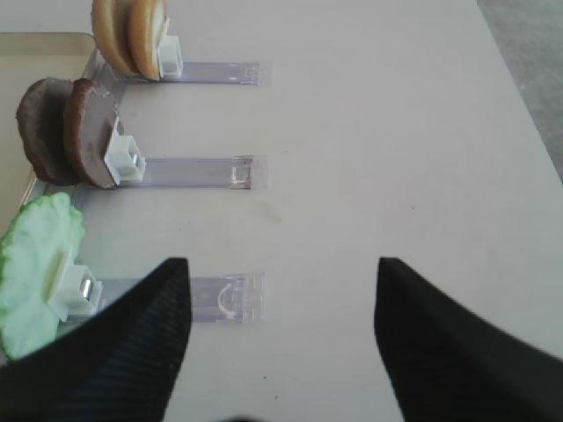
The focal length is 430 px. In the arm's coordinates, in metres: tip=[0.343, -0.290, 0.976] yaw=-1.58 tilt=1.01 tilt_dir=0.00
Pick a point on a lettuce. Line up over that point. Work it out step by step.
Lettuce: pixel (40, 268)
Spot straight below the gripper: (285, 416)
Gap right in the picture ≈ -0.157 m
Gap up in the picture ≈ 0.075 m
Picture right, in the arm's axes = (cos(yaw), sin(yaw)) = (cos(-1.58), sin(-1.58)) = (-0.009, -1.000)
Picture up, in the arm's axes = (-sin(yaw), cos(yaw)) = (1.000, -0.009)
Move = gap right × picture right + gap up × picture up = -0.157 × (-0.009, -1.000) + 0.075 × (1.000, -0.009) = (0.076, 0.156) m
Target = tip + move = (0.343, -0.290) + (0.076, 0.156) = (0.419, -0.134) m
Distance to move = √(0.076² + 0.156²) = 0.174 m
Lined up before moving (within 0.02 m)? 0.174 ≥ 0.02, so no
